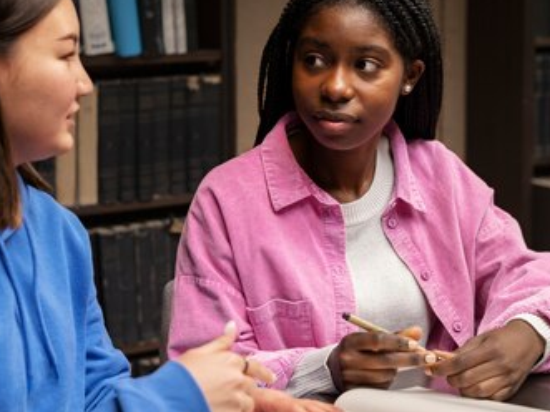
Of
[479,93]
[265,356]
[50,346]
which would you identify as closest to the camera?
[50,346]

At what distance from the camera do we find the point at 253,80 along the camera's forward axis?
3.66m

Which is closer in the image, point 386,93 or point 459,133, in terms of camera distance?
point 386,93

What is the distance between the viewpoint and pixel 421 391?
1.59m

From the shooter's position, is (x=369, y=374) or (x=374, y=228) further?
(x=374, y=228)

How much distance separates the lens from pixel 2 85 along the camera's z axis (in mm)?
1273

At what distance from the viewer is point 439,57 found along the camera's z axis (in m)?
1.95

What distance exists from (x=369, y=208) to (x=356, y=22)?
27 cm

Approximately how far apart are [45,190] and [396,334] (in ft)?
1.46

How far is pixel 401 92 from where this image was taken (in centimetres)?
195

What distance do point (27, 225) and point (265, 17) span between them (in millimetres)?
2360

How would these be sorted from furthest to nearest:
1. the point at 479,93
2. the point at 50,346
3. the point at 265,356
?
1. the point at 479,93
2. the point at 265,356
3. the point at 50,346

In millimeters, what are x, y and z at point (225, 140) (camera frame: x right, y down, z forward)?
(-125, -165, 3336)

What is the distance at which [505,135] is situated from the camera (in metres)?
3.81

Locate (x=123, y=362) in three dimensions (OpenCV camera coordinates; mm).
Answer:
(-179, 186, 1569)

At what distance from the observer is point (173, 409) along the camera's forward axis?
1223 mm

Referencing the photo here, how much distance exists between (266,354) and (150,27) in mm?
1626

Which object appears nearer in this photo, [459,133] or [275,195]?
[275,195]

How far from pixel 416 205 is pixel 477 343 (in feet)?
1.08

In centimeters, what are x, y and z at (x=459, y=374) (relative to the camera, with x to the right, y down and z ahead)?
(22, 20, 159)

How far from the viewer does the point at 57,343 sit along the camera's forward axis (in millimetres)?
1380

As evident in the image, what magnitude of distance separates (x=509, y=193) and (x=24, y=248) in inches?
103

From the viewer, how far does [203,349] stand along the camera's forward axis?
50.8 inches
